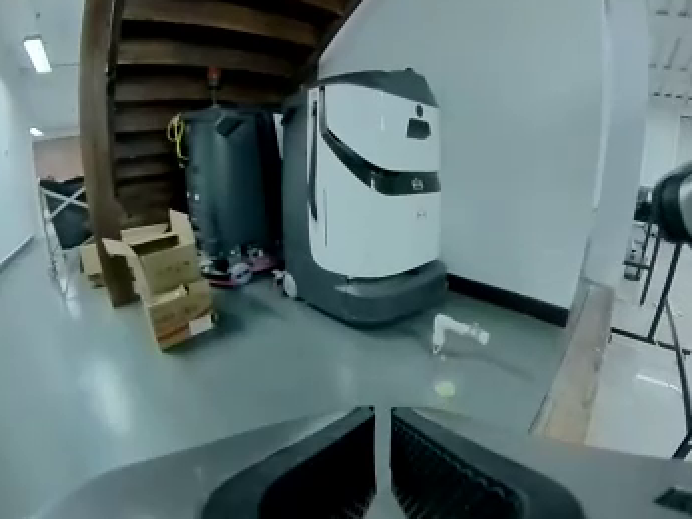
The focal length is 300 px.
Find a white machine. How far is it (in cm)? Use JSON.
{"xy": [361, 202], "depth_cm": 112.3}
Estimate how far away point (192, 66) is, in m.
1.301
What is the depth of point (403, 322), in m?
1.347
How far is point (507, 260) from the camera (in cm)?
141.2
